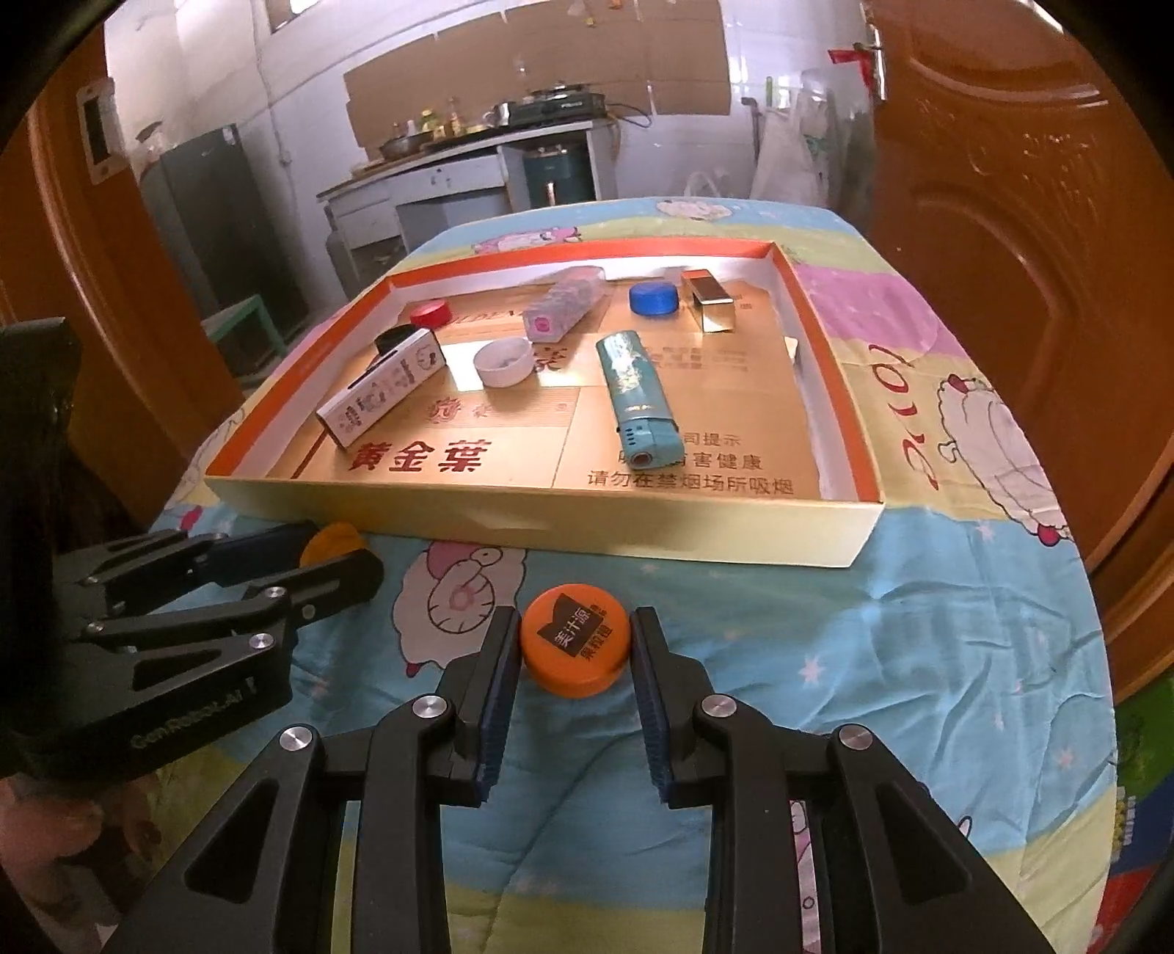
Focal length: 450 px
Scanning the photo from right to left, which object comes up first: the red cap at (434, 316) or the teal lighter? -> The teal lighter
Would a depth camera at this viewpoint give the teal lighter a lesser depth reading than the blue cap at (654, 299)? -> Yes
Which would survive longer if the image were gradually cropped from the right: the red cap at (434, 316) or the teal lighter? -> The red cap
A robot ignoring depth compares the image sizes of the teal lighter and the blue cap at (654, 299). Would it overestimate or underestimate the true size of the blue cap at (654, 299) relative to the teal lighter? -> Underestimate
